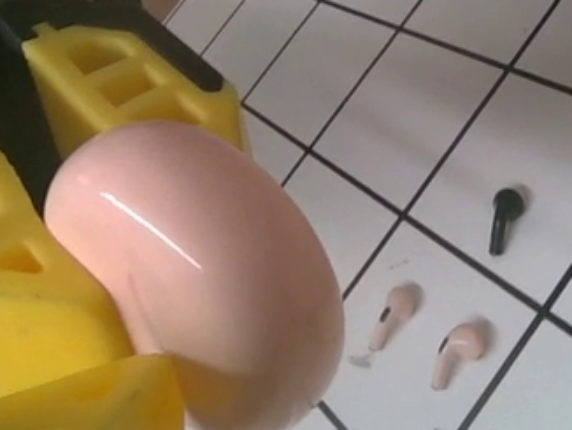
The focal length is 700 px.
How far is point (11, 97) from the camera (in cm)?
14.8
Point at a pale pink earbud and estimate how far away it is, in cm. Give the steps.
Location: (464, 344)
Edges: (433, 372), (481, 331)
Apparent size = sqrt((481 - 433)^2 + (372 - 331)^2) = 63 px
Physical size ≈ 2.9 cm
Distance from the camera = focal length * physical size / apparent size = 700 * 2.9 / 63 = 32.2 cm
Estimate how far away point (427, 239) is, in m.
0.357
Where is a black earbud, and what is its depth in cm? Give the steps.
Location: (506, 202)
Edges: (505, 244), (511, 188)
Apparent size = sqrt((511 - 505)^2 + (244 - 188)^2) = 56 px
Physical size ≈ 2.7 cm
Distance from the camera = focal length * physical size / apparent size = 700 * 2.7 / 56 = 33.8 cm
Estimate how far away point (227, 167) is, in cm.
8.8
